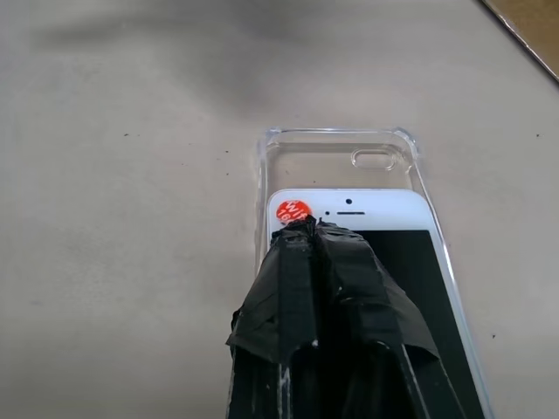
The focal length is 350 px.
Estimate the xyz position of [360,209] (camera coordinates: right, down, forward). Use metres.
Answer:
(0.029, 0.000, 0.117)

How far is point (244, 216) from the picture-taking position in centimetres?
12.1

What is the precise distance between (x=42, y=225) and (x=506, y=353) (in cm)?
15.5

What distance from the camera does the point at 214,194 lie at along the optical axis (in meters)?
0.123

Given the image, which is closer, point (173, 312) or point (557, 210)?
point (173, 312)

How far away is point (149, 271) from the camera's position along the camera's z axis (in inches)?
4.35

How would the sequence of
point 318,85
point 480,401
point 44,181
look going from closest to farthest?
point 480,401 → point 44,181 → point 318,85

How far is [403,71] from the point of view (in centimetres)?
15.3

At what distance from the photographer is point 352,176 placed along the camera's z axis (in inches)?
5.16

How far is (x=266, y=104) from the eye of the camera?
0.140 meters

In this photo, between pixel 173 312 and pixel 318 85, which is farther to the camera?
pixel 318 85

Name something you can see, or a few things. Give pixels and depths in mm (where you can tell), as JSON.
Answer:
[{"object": "red sticker", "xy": [290, 211], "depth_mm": 114}, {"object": "white smartphone", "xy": [384, 215], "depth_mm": 117}, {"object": "clear plastic phone case", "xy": [333, 157]}]

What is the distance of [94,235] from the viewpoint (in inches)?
4.46

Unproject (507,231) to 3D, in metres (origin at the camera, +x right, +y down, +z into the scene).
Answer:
(0.086, 0.008, 0.126)

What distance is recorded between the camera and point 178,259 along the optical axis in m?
0.113

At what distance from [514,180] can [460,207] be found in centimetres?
2.8

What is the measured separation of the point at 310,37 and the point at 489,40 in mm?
90

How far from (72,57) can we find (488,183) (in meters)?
0.176
